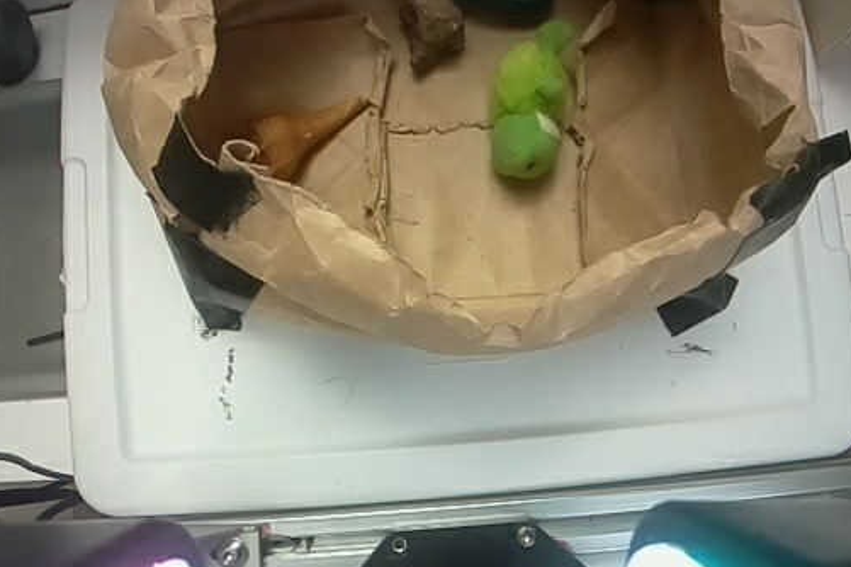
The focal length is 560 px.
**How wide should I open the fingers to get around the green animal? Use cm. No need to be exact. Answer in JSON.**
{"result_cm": 4}

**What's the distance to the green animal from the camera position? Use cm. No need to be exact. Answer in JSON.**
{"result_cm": 25}

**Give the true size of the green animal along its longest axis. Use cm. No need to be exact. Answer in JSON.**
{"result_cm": 7}

